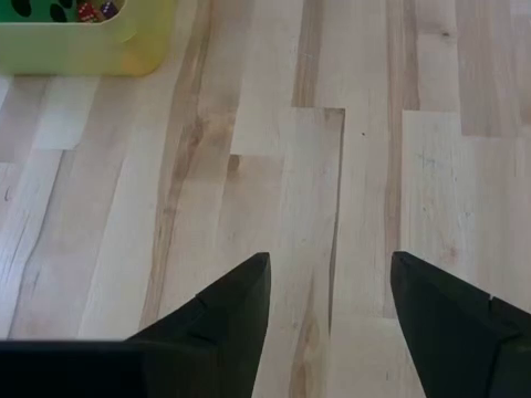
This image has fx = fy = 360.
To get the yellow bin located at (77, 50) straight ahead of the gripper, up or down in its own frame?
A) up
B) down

A

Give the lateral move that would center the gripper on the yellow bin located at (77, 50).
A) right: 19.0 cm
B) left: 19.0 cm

B

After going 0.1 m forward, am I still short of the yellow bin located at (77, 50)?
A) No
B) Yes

B

